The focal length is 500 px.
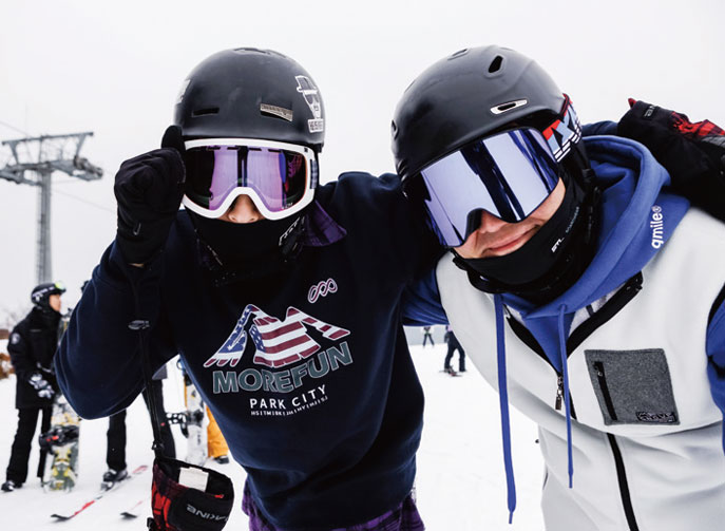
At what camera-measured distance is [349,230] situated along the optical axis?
5.60 feet

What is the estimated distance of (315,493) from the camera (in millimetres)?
1721

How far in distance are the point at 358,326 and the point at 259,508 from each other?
862 millimetres

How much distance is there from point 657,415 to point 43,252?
53.4 ft

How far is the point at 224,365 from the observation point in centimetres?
165

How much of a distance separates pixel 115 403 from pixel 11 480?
461cm

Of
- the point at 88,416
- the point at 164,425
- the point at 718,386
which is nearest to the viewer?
the point at 718,386

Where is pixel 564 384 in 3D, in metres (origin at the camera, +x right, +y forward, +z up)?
(0.56, 1.41, -0.33)

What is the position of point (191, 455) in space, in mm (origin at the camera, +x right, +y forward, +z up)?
(-1718, 5051, -1909)

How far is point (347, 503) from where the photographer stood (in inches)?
67.7

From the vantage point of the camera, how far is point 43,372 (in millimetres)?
5289

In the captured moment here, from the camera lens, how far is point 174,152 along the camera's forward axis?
146 cm

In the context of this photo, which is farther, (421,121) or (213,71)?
(213,71)

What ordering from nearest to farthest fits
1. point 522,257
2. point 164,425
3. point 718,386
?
point 718,386, point 522,257, point 164,425

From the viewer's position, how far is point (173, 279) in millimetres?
1695

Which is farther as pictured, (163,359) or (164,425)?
(164,425)

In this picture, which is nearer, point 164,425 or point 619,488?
point 619,488

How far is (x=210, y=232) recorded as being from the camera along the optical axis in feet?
5.56

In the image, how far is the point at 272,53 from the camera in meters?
1.95

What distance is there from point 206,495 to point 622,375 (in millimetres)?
1269

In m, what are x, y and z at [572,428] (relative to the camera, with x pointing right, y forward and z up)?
(0.65, 1.55, -0.50)

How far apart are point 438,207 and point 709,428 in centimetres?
97

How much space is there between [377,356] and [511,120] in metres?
0.84
